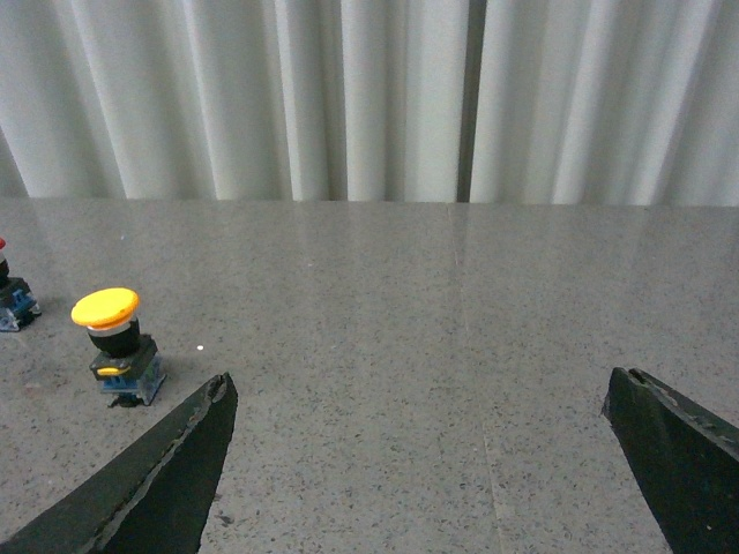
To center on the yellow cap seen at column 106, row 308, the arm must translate left.
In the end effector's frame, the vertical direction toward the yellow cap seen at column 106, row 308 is down.
